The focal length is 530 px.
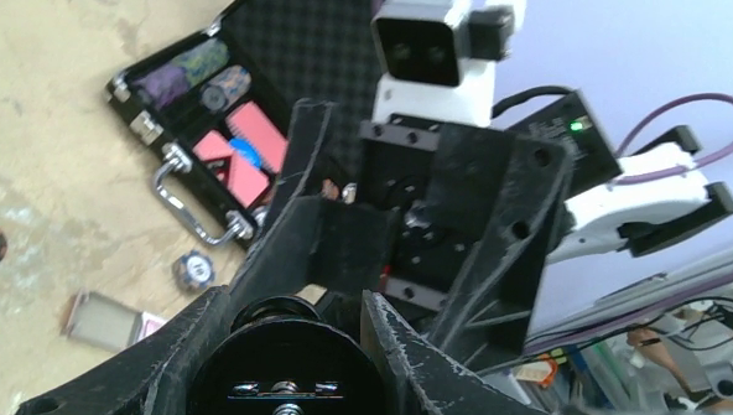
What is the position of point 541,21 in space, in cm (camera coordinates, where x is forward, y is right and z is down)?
(75.0, 23.9, -25.5)

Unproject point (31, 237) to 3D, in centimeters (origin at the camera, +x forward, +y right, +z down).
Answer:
(40.6, -27.0, 2.4)

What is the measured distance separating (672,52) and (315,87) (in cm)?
47.0

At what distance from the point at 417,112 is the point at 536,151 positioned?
0.070m

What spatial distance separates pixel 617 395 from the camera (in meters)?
1.376

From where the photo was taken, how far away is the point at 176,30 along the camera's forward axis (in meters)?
0.682

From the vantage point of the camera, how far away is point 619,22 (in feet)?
2.379

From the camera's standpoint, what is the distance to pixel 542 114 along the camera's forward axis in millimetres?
320

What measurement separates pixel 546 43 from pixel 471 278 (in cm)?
63.4

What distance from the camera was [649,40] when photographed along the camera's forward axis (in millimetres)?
723

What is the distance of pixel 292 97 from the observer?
0.734m

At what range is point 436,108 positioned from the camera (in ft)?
0.890

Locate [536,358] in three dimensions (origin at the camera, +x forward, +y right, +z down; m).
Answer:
(0.917, 0.284, 0.254)

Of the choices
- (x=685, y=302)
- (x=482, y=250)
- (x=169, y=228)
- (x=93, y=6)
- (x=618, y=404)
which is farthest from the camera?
(x=618, y=404)

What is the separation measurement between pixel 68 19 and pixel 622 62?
2.265ft

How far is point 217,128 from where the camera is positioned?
0.625 metres

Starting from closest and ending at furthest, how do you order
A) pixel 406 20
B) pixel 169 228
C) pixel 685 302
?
1. pixel 406 20
2. pixel 169 228
3. pixel 685 302

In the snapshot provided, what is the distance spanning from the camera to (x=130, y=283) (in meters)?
0.461

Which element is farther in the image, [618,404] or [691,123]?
[618,404]

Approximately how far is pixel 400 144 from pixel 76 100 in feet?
1.293

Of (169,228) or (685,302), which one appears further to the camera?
(685,302)

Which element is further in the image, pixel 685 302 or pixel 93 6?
pixel 685 302

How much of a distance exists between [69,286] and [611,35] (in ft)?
2.341
